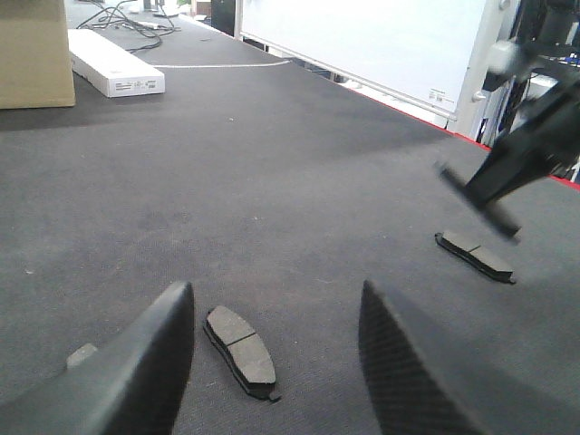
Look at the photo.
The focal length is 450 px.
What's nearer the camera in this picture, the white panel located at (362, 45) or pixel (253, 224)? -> pixel (253, 224)
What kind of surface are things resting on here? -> A dark grey, flat surface
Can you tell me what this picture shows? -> Two blurry gripper fingers reach over a dark surface with a few small grey-topped blocks on it, while another dark, blurry gripper-like shape appears at the right and white and tan objects stand in the background.
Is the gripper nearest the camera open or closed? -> It is open, with a gap between its two blurry fingers.
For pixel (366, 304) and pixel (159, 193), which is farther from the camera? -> pixel (159, 193)
